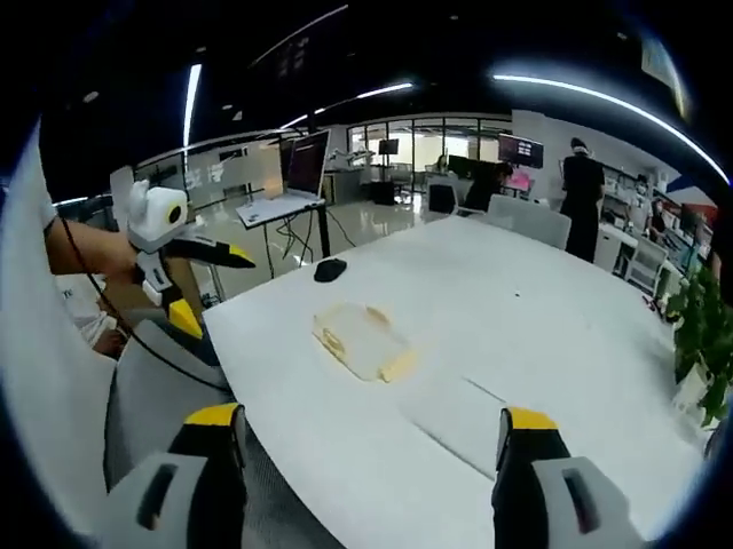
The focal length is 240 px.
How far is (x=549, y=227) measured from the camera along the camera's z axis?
2.836 ft

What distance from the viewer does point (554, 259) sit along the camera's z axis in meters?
0.699

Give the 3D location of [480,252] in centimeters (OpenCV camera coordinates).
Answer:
(37.3, -13.1, 73.1)

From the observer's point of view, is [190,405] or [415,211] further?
[415,211]

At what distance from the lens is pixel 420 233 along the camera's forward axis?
2.876 feet

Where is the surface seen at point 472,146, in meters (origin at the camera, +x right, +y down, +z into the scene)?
(2.234, -3.101, 4.125)

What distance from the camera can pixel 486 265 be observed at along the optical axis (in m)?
0.642

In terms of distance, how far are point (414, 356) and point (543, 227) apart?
99.7 cm

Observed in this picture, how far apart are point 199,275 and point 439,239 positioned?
265.5 cm

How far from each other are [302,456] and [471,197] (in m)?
2.350

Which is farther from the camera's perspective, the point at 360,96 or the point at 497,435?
the point at 360,96

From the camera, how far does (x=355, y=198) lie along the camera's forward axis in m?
5.136

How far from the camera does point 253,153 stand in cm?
479.8

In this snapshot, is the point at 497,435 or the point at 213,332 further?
the point at 213,332

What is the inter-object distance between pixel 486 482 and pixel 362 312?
36.9 cm

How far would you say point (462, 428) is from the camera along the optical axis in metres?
0.257

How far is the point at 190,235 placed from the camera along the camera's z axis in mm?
260

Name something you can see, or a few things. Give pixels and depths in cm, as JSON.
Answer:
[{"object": "container", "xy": [363, 339], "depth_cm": 41.2}, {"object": "mouse", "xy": [330, 270], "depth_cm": 60.5}, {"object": "laptop", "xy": [293, 188], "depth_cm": 88.1}]
